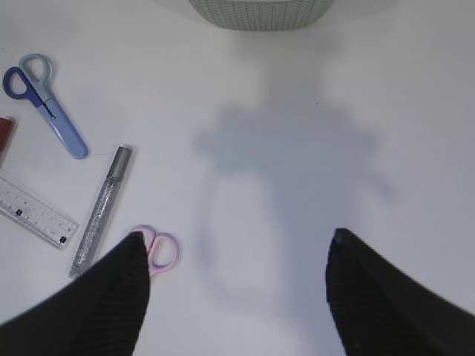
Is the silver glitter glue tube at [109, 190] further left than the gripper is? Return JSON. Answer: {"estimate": true}
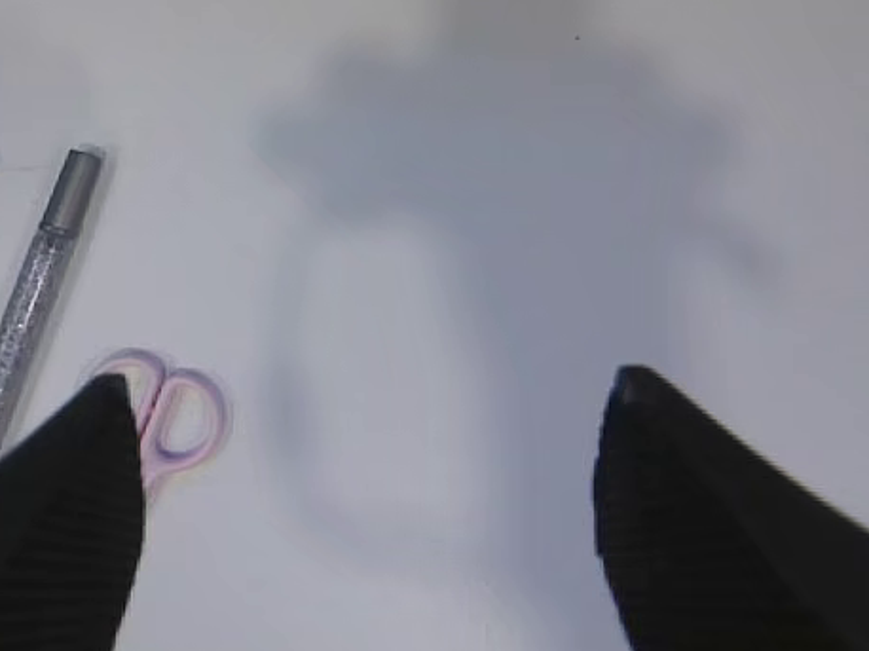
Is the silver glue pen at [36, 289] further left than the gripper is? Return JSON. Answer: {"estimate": true}
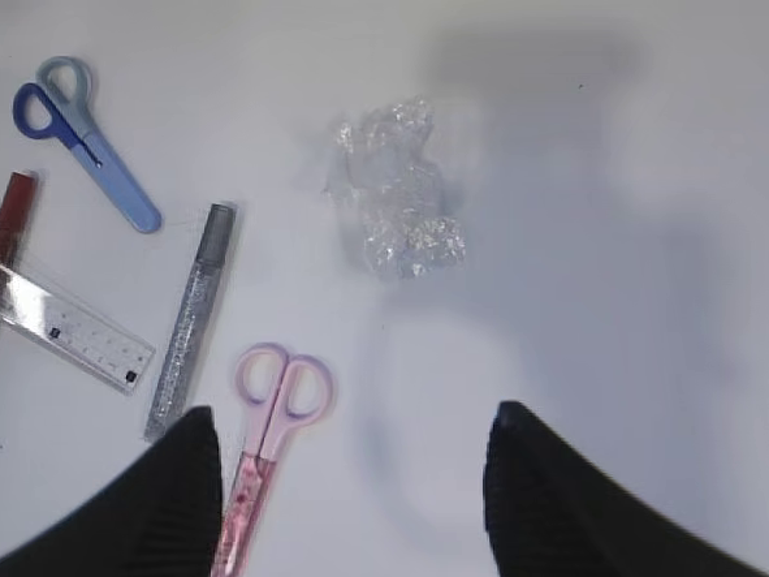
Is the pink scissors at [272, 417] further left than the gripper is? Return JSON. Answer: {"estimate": true}
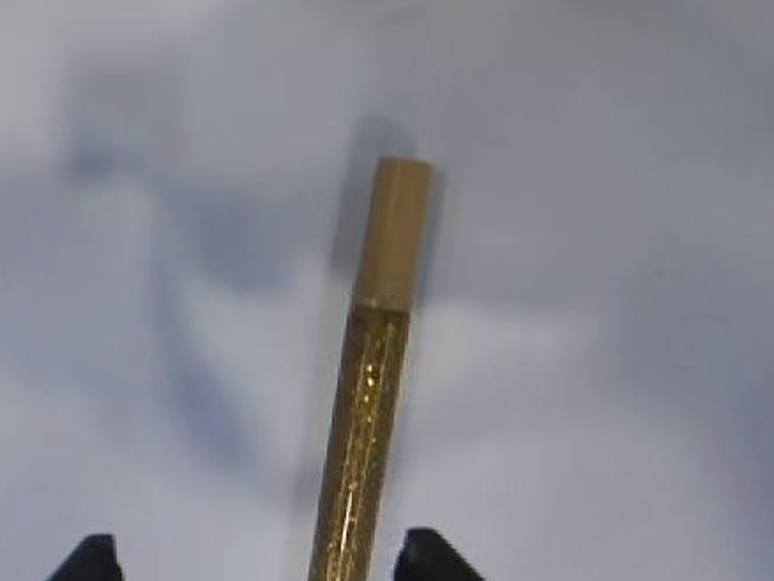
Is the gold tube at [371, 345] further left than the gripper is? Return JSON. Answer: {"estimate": false}
